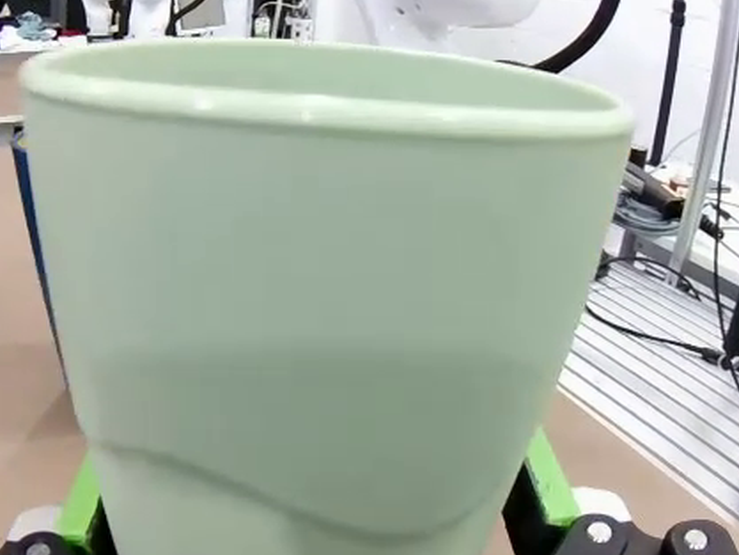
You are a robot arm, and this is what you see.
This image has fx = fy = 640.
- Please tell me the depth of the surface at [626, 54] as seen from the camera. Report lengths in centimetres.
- Approximately 246.7 cm
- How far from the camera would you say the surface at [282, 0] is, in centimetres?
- Approximately 409.1 cm
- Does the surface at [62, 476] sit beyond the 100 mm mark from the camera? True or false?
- True
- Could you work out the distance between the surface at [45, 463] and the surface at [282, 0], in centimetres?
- Approximately 436.4 cm
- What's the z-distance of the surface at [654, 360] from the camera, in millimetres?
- Approximately 638 mm
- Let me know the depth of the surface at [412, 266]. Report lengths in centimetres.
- Approximately 6.1 cm
